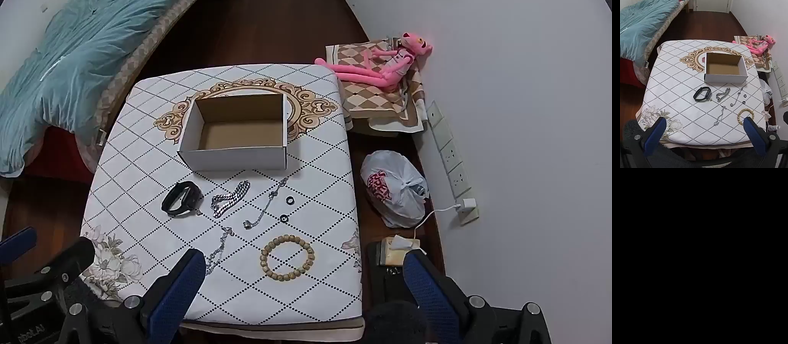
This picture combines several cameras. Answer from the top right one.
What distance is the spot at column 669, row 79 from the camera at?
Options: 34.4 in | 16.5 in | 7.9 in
16.5 in
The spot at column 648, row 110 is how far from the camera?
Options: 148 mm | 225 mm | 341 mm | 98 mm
341 mm
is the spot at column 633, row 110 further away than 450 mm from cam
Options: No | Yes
Yes
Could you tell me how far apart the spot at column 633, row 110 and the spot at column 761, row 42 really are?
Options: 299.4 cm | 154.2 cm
154.2 cm
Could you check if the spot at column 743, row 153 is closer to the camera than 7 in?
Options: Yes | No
No
